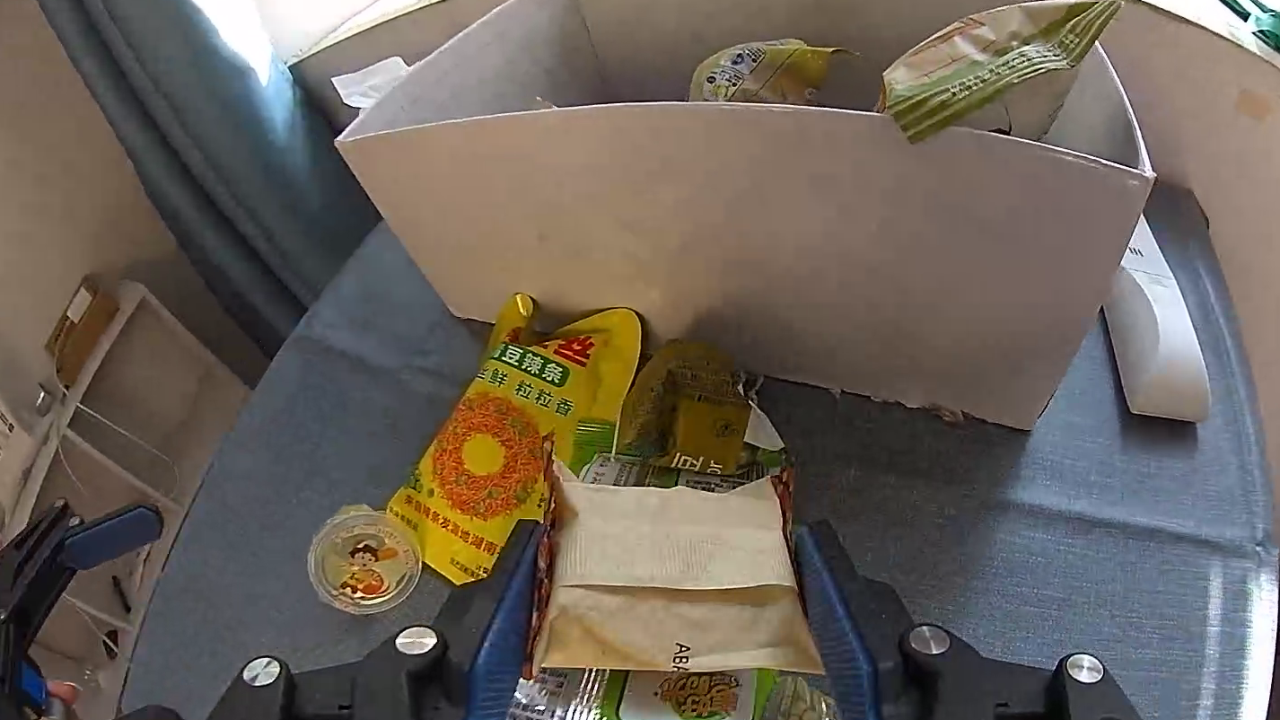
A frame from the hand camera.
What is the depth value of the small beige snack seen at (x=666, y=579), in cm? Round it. 10 centimetres.
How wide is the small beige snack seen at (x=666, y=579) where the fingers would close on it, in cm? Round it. 5 centimetres.
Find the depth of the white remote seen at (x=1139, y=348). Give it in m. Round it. 0.17 metres.
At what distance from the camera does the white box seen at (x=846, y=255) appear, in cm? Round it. 15 centimetres.
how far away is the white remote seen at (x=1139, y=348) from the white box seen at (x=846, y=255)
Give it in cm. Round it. 15 centimetres.
